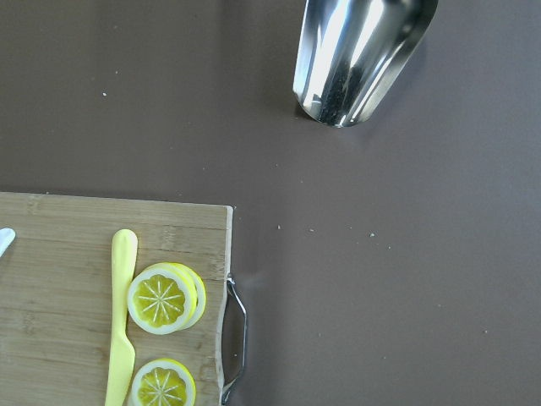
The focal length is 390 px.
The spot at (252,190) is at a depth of 35 cm.
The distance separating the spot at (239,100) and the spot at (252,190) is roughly 8 cm.
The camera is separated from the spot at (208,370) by 34 cm.
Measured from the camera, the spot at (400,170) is 33 cm away.
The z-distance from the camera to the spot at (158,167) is 36 cm.
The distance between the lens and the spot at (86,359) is 36 cm.
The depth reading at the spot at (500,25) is 32 cm.
